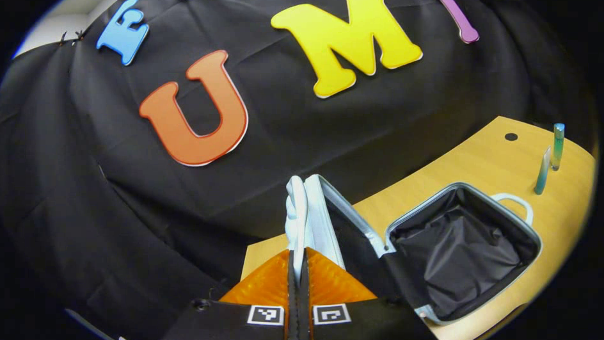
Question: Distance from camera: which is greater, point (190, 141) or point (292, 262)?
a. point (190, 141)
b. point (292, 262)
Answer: a. point (190, 141)

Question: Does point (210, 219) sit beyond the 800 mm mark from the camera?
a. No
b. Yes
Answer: a. No

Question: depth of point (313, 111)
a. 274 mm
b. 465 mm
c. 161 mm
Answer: b. 465 mm

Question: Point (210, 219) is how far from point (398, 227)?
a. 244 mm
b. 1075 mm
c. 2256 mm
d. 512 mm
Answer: d. 512 mm

